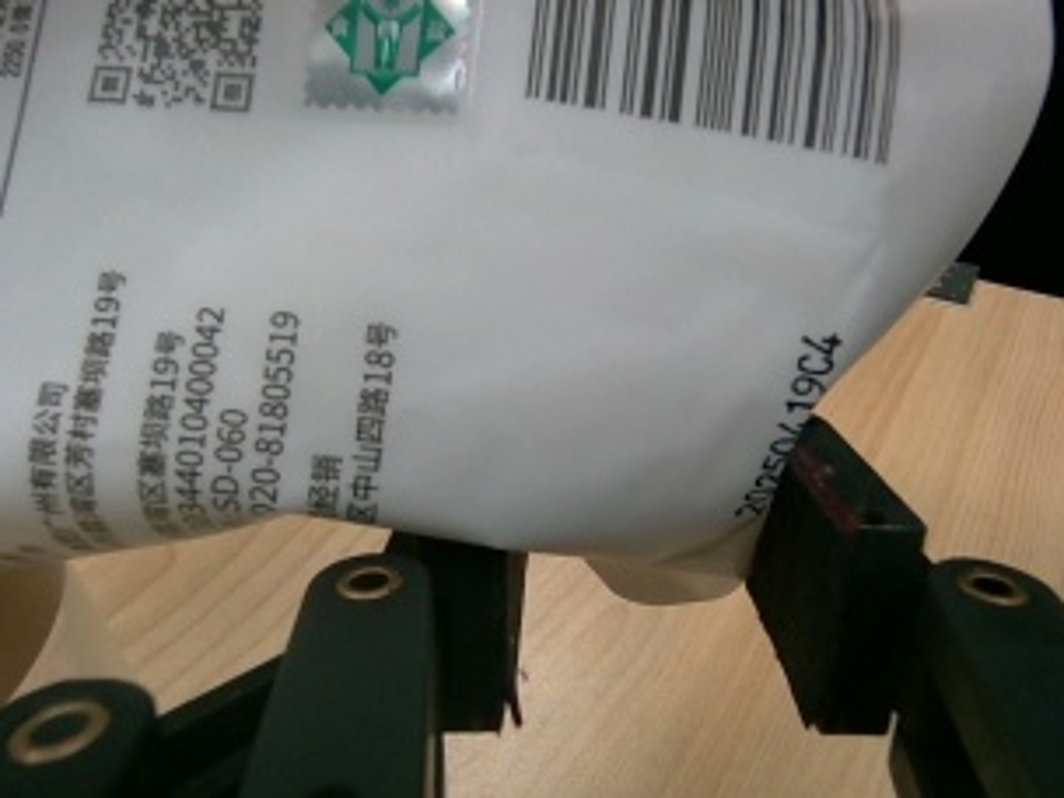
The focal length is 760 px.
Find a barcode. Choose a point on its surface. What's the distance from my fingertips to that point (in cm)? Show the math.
Where the fingertips would meet: at (625, 471), depth: about 11.4 cm
Barcode: at (775, 71), depth: about 6.4 cm
Forward = object depth - fingertip depth = 6.4 - 11.4 = -5.0 cm
Right of the fingertips: about 0.9 cm
Down from the fingertips: about -3.7 cm
Straight-line distance = sqrt(forward^2 + right^2 + down^2) = sqrt((-5.0)^2 + 0.9^2 + (-3.7)^2) = 6.3 cm
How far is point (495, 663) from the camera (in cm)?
7.6
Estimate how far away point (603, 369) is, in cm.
6.6
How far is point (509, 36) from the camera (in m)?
0.063
